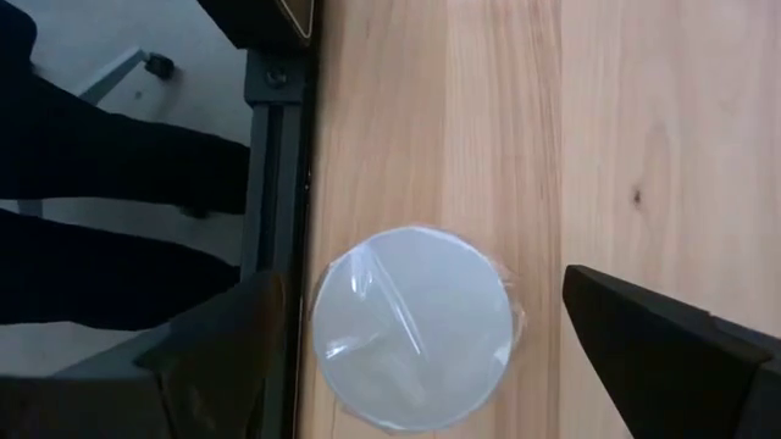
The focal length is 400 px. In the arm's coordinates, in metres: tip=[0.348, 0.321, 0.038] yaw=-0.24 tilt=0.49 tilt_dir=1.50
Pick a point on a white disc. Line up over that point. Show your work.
White disc: at (413, 328)
Spot straight below the gripper: (427, 287)
Gap right in the picture ≈ -0.003 m
Gap up in the picture ≈ -0.007 m
Picture right, in the arm's axes = (cos(yaw), sin(yaw)) = (cos(-0.24), sin(-0.24)) = (0.971, -0.238)
Picture up, in the arm's axes = (-sin(yaw), cos(yaw)) = (0.238, 0.971)
Move = gap right × picture right + gap up × picture up = -0.003 × (0.971, -0.238) + (-0.007) × (0.238, 0.971) = (-0.005, -0.006) m
Goal = tip + move = (0.348, 0.321) + (-0.005, -0.006) = (0.343, 0.315) m
Distance to move = √((-0.005)² + (-0.006)²) = 0.008 m
Lined up before the move (within 0.02 m)? 0.008 < 0.02, so yes
